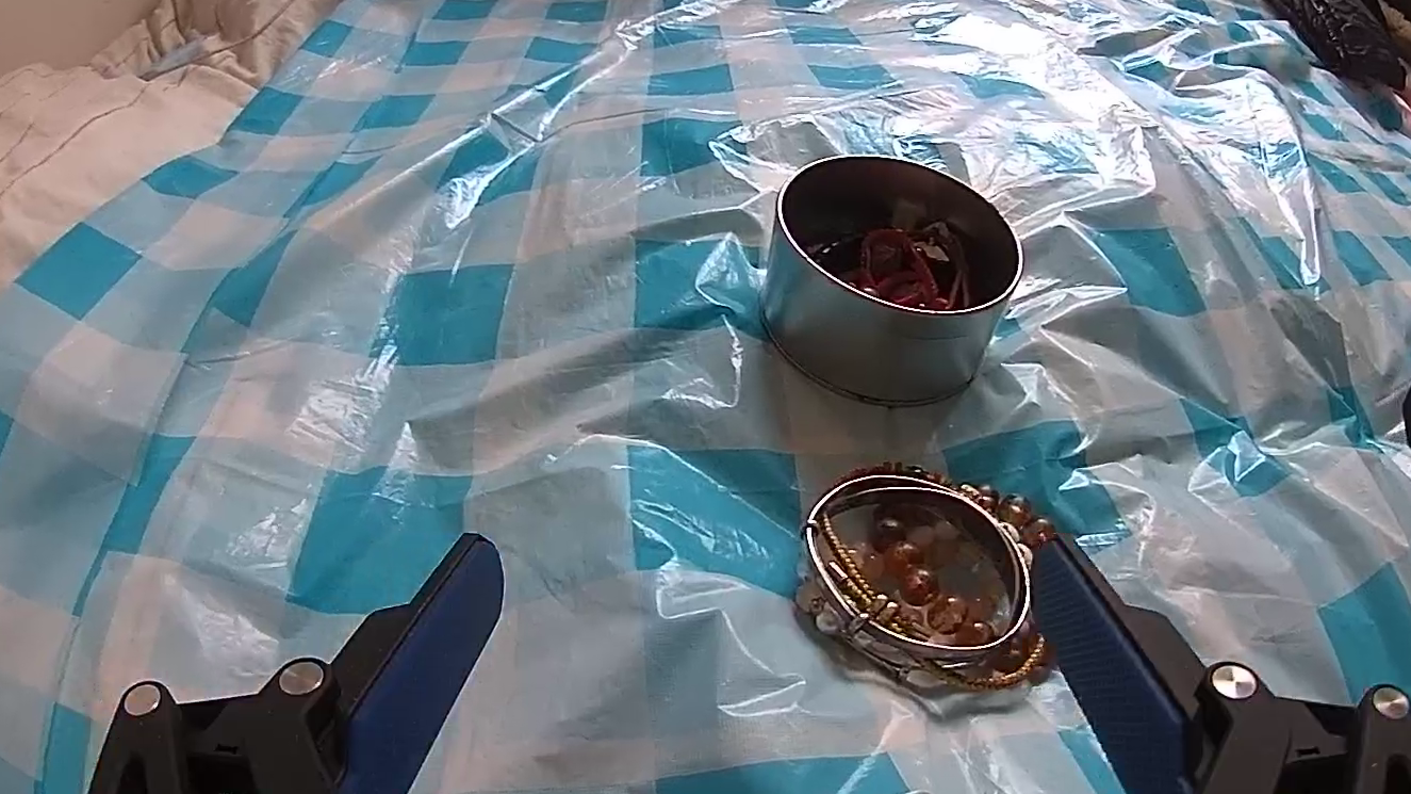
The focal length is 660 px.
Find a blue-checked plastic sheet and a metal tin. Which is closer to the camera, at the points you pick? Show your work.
Blue-checked plastic sheet: pixel (456, 281), depth ~ 26.4 cm
Metal tin: pixel (870, 349), depth ~ 22.4 cm
Depths: 22.4 < 26.4
Answer: metal tin
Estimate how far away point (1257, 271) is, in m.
0.27
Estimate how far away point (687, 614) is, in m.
0.15
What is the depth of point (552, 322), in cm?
24.9
